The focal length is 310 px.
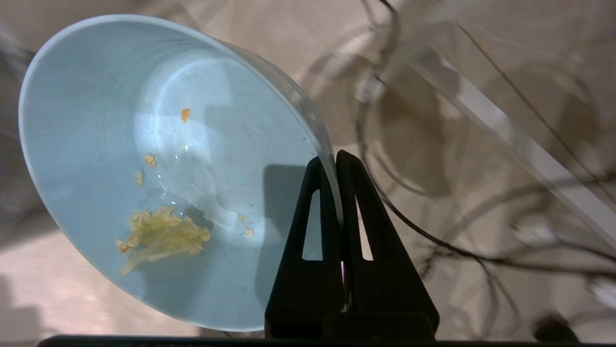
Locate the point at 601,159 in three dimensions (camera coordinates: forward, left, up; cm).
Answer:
(47.6, -45.1, 2.4)

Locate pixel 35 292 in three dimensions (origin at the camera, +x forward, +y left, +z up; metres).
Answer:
(0.500, 0.448, -0.191)

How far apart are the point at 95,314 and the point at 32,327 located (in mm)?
106

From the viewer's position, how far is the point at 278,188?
160mm

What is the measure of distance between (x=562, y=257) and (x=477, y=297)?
0.497 feet

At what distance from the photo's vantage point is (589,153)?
0.47 m

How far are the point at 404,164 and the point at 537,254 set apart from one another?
0.27 metres

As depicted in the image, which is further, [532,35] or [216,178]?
[532,35]

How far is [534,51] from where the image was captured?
456 mm

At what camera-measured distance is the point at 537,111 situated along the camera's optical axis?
1.537 feet

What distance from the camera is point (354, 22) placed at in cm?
45.6

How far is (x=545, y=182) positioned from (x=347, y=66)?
13.94 inches

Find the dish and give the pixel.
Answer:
(159, 158)

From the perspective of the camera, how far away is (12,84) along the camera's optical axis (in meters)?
0.47

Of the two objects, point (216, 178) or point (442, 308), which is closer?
point (216, 178)

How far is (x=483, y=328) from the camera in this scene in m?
0.52

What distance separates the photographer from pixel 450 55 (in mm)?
461
